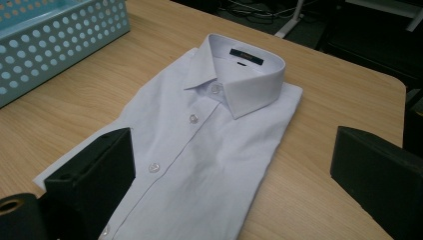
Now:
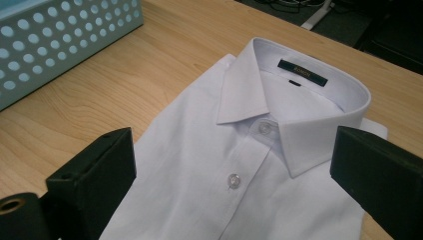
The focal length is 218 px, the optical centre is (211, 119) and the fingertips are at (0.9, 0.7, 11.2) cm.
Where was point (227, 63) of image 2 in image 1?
[193, 53]
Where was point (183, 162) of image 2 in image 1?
[160, 113]
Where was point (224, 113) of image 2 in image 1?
[189, 82]
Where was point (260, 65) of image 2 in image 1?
[217, 53]
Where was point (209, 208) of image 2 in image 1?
[177, 134]
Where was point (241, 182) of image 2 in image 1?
[199, 120]
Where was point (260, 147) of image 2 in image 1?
[213, 101]
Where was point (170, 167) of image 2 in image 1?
[151, 116]
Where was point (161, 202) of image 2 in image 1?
[146, 135]
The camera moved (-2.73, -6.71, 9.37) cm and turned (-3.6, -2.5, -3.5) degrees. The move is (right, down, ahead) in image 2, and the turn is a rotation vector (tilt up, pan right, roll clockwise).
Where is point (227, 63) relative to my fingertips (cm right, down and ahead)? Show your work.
Same point in image 1: (193, 53)
Lens distortion: small
Without the rotation = (193, 53) rotated by (3.6, 2.5, 3.5) degrees = (207, 37)
Disparity in y = 37 - 63 = -26 px
Pixels from centre = 37 - 119 = -82 px
Depth = (focal length * move down - pixels from centre * move ahead) / disparity = (218 * (-6.71) - (-82) * 9.37) / (-26) = (-1462.78 - (-768.34)) / (-26) = -694.44 / (-26) = 26.7 cm
Right of the camera ~ 2.1 cm
Down from the camera ~ -6.9 cm
Offset = (right, down, depth) - fingertips = (2.1, -6.9, 26.7) - (0.9, 0.7, 11.2) = (1.2, -7.6, 15.5) cm
Between the fingers? no
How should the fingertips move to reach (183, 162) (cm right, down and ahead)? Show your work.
Same point in image 1: (160, 113)
Lens distortion: small
Without the rotation = (160, 113) rotated by (3.6, 2.5, 3.5) degrees = (171, 97)
Disparity in y = 97 - 162 = -65 px
Pixels from centre = 97 - 119 = -22 px
Depth = (focal length * move down - pixels from centre * move ahead) / disparity = (218 * (-6.71) - (-22) * 9.37) / (-65) = (-1462.78 - (-206.14)) / (-65) = -1256.64 / (-65) = 19.3 cm
Right of the camera = (x - centre x) * depth / focal length = (183 - 211) * 19.3 / 218 = -2.5 cm
Down from the camera = (y - centre y) * depth / focal length = (162 - 119) * 19.3 / 218 = 3.8 cm
Offset = (right, down, depth) - fingertips = (-2.5, 3.8, 19.3) - (0.9, 0.7, 11.2) = (-3.4, 3.1, 8.1) cm
Between the fingers? no
